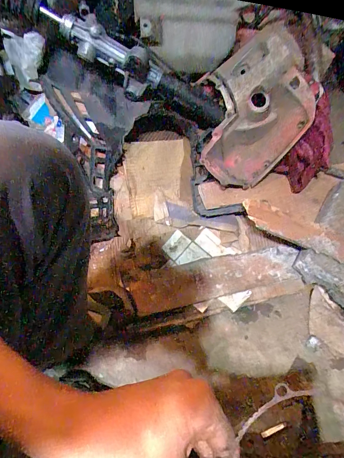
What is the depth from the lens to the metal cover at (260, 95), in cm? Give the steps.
Edge pixels: (200, 157), (304, 64)
Actual size parallel to the image plane ~ 34.3 cm
Apparent size = sqrt((304 - 200)**2 + (157 - 64)**2) = 140 px
Focal length ~ 290 px
Distance = focal length * actual size / apparent size = 290 * 34.3 / 140 = 71.0 cm
